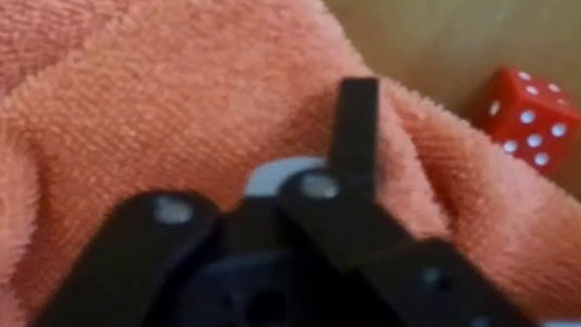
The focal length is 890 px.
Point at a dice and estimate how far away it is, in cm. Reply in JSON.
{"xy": [532, 121], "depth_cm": 18.3}
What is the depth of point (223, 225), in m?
0.116
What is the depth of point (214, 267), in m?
0.110
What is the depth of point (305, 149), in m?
0.161
